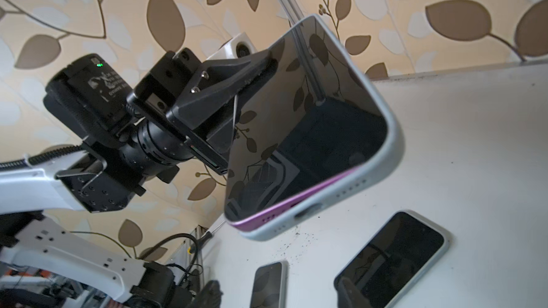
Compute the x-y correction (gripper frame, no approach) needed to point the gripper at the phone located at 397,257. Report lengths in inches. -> right: 6.2 inches / down: 5.0 inches
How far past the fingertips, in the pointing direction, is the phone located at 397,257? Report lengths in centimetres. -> 13.4 centimetres
